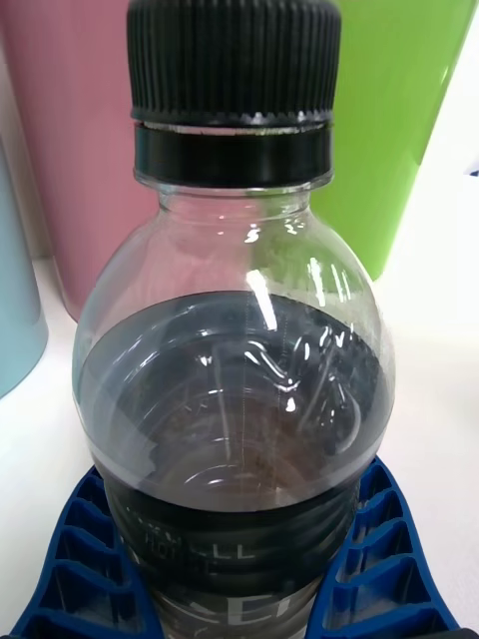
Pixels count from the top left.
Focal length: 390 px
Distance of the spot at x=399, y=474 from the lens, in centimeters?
20.5 centimeters
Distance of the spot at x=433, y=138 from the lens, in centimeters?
61.3 centimeters
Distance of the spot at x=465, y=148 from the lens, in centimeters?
67.6 centimeters
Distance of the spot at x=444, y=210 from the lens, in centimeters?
55.2 centimeters
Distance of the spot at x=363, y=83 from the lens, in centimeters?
25.7 centimeters
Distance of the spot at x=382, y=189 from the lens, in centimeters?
30.6 centimeters
